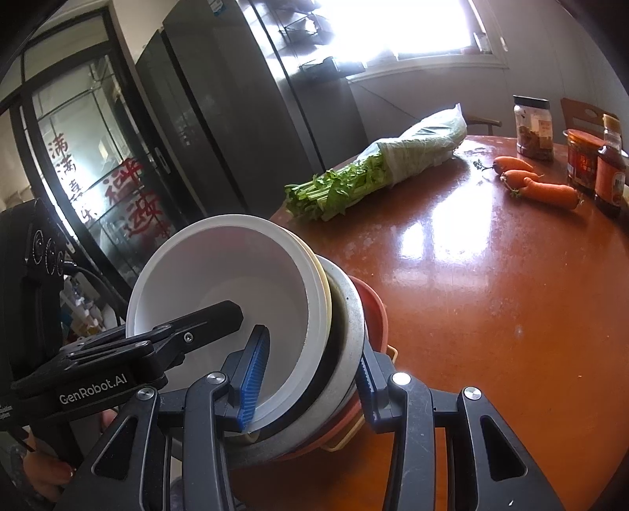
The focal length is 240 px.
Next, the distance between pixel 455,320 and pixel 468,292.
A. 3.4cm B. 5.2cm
A

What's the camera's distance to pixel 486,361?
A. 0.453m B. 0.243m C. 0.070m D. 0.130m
D

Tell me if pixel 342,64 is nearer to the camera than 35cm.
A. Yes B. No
B

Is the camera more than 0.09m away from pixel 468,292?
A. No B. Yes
B

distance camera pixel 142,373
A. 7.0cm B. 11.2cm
A

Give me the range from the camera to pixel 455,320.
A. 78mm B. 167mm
B

